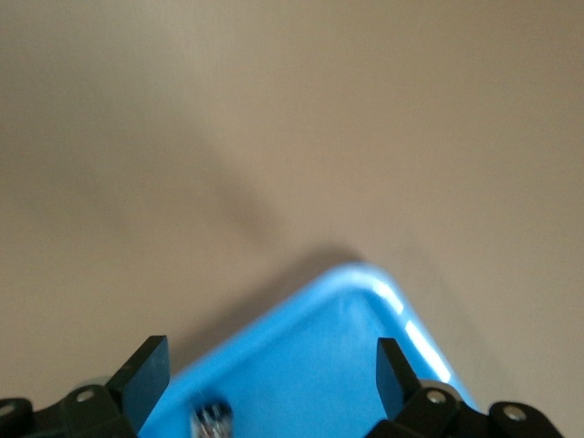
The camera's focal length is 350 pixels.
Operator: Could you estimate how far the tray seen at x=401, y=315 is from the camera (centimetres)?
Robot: Depth: 24.7 centimetres.
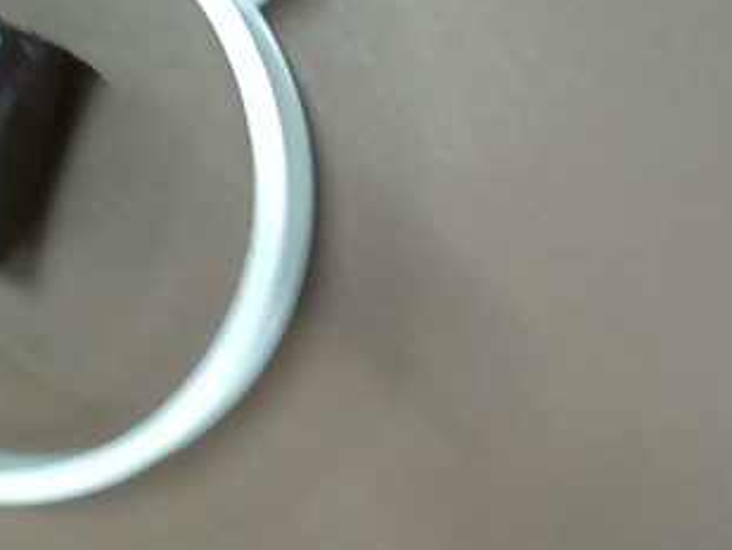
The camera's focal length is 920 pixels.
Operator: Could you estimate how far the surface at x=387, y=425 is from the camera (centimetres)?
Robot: Depth: 24.8 centimetres.
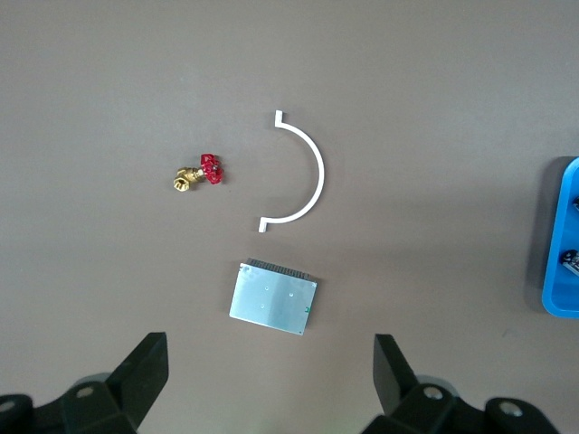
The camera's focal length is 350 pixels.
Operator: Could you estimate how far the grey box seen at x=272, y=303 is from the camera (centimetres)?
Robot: Depth: 58.8 centimetres.
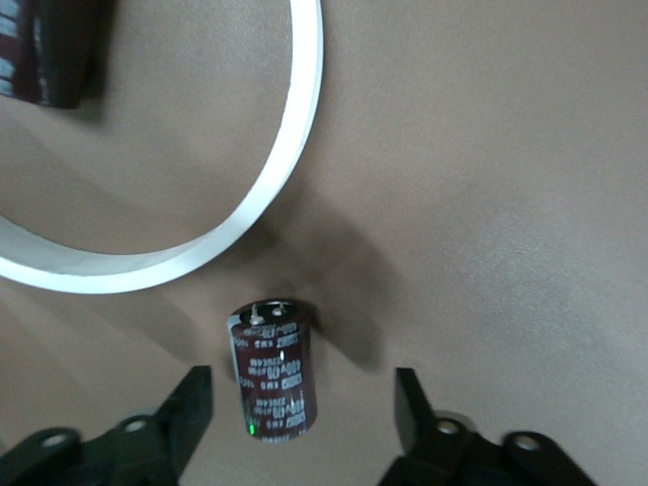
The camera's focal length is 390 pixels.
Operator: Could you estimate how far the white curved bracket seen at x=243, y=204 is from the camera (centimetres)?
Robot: Depth: 12.6 centimetres.
